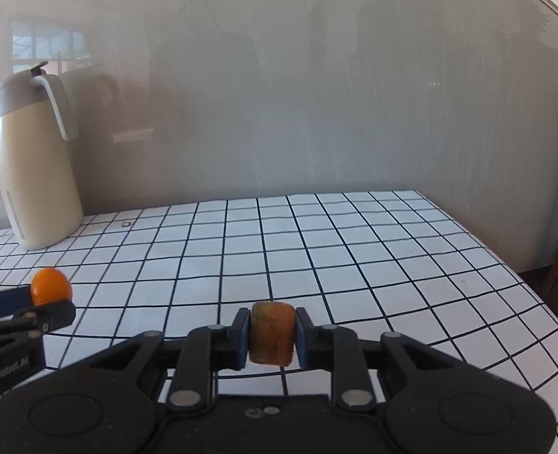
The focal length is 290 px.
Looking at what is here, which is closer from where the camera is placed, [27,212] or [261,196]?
[27,212]

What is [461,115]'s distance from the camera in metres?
0.467

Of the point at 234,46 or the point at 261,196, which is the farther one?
the point at 261,196

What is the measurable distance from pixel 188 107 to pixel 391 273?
376mm

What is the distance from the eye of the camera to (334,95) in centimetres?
43.8

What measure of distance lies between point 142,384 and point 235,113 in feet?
1.430

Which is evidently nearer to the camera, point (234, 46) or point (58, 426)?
point (58, 426)

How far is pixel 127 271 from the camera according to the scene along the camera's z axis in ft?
0.992

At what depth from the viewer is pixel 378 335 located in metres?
0.219

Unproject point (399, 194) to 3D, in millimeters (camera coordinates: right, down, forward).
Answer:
(215, -60, 490)

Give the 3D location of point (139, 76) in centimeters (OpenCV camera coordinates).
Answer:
(-21.9, -24.5, 38.5)

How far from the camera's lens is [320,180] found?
19.66 inches

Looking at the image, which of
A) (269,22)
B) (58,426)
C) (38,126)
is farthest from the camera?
(269,22)

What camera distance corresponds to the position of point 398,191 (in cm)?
50.4

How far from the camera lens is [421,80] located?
43.4 cm

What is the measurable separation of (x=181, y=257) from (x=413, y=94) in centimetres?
46.4

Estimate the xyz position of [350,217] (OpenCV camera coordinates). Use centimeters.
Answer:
(10.3, -1.5, 41.4)

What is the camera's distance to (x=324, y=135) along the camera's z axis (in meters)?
0.466

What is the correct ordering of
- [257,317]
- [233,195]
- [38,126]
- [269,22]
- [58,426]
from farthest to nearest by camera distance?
[233,195] → [269,22] → [38,126] → [257,317] → [58,426]

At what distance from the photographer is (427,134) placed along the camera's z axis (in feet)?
1.575

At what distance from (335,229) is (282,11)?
0.349 meters

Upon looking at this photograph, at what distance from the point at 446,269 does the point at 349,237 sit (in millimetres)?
129

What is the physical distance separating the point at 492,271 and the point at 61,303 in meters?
0.427
